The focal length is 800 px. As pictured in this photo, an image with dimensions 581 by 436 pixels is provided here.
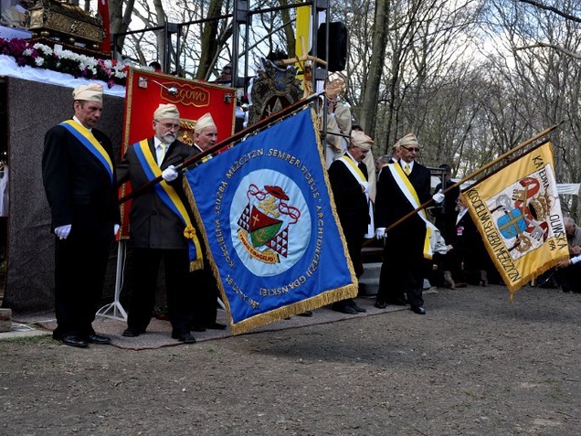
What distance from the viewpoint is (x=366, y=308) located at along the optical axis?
920 cm

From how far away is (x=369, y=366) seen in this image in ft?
19.7

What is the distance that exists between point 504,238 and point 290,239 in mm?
3332

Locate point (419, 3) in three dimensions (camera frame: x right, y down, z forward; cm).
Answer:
(301, -499, 1864)

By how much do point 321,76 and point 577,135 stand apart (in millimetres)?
16928

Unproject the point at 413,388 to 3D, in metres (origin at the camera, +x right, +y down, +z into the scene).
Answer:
(0.83, 1.14, 5.40)

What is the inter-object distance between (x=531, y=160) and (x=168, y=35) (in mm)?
4835

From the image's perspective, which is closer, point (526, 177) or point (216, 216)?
point (216, 216)

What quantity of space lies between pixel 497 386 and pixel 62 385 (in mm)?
2907

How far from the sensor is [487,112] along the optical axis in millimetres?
27604

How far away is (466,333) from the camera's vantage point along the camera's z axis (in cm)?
778

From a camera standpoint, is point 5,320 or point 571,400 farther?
point 5,320

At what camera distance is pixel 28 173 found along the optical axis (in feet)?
23.9

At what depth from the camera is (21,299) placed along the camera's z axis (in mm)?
7260

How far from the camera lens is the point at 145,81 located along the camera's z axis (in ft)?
25.4

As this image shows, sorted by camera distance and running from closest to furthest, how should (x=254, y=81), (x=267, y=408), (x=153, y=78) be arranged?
(x=267, y=408) < (x=153, y=78) < (x=254, y=81)

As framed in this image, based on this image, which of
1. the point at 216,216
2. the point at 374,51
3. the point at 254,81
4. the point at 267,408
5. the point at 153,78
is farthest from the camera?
the point at 374,51

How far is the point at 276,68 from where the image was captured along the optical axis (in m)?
9.44

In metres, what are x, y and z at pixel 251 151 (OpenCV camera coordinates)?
(-0.31, -0.53, 6.44)

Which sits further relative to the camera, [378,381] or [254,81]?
[254,81]

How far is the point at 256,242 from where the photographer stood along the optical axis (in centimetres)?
638

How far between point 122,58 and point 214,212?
5375 millimetres

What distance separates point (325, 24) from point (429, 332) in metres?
3.86
